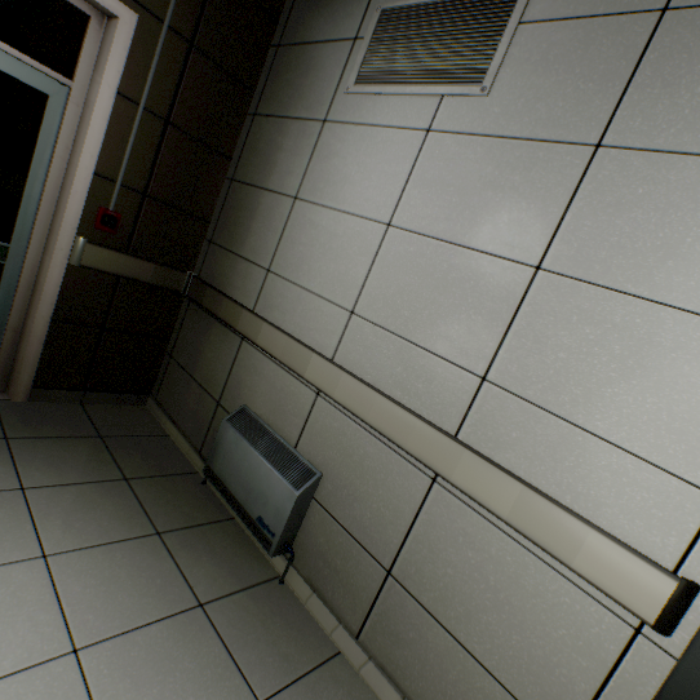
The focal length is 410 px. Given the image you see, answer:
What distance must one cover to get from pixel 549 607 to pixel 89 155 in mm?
3331

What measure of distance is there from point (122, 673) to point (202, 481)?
4.43 feet

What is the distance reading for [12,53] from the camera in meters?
2.34

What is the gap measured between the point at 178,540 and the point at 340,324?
56.7 inches

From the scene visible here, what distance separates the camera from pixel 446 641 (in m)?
1.63

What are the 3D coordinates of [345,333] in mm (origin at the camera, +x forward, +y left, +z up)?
(2223, 20, 85)

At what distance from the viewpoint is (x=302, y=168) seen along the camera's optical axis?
2.66 metres

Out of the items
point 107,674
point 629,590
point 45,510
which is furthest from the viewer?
point 45,510

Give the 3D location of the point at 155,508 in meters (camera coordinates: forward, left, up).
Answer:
(2.37, 1.11, -0.91)

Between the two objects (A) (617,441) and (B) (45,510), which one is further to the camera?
(B) (45,510)

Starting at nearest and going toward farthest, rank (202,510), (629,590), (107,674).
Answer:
(629,590), (107,674), (202,510)

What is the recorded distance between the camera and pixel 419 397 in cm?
188

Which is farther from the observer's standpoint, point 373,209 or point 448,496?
point 373,209

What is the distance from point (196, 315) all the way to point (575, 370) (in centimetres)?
267

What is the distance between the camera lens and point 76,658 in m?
1.48

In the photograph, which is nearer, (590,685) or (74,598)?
(590,685)

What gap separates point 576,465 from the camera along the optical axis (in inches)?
56.5

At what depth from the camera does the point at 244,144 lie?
3.13 metres

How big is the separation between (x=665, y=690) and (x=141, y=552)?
7.04ft

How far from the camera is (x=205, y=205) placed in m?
3.22

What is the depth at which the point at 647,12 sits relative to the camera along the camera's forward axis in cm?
151

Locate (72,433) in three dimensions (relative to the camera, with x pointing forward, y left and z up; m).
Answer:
(2.75, 1.81, -0.55)

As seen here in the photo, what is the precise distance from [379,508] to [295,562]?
0.66 m
